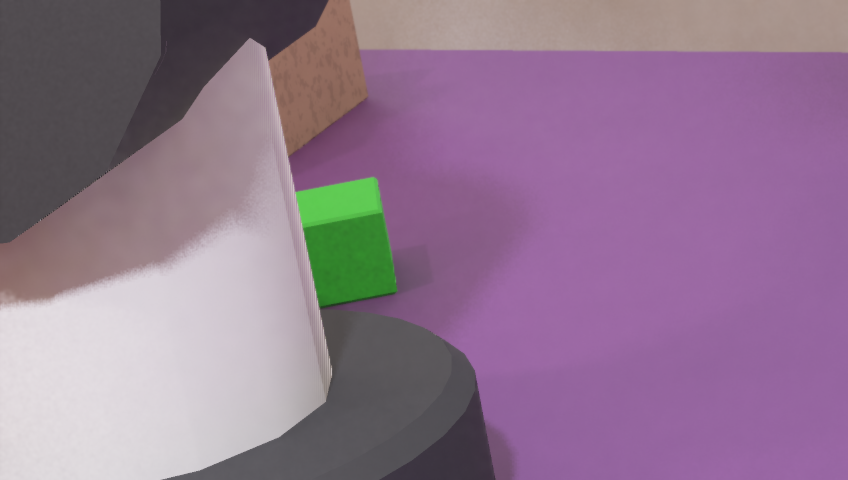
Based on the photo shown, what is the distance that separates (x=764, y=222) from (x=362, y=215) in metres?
0.11

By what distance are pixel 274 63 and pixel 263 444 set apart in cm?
40.1

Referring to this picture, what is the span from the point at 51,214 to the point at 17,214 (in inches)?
0.74

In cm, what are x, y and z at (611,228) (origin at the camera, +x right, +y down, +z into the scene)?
(5.3, -0.3, 64.7)

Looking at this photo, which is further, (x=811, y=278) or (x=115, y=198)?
(x=811, y=278)

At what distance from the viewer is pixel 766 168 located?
0.68m

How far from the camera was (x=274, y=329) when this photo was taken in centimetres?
42.3

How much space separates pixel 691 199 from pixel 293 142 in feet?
0.66

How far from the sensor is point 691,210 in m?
0.65

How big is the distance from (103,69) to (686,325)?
223 mm

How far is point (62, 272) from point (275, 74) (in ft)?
1.35

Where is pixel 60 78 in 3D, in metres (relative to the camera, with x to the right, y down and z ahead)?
(-0.059, -0.026, 0.370)

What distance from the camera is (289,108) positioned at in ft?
2.68

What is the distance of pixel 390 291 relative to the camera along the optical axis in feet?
2.04

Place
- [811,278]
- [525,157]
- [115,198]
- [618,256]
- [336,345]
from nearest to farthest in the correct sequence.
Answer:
[115,198], [336,345], [811,278], [618,256], [525,157]

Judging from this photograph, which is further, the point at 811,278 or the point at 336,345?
the point at 811,278

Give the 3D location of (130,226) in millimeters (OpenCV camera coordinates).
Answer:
(-52, -2, 401)

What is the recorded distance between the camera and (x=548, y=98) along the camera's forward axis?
0.83 meters

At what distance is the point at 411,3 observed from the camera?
127.4 cm

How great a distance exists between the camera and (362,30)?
131.1cm

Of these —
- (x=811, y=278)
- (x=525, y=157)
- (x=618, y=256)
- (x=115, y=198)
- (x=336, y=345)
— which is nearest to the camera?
(x=115, y=198)

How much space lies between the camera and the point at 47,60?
1.212 feet
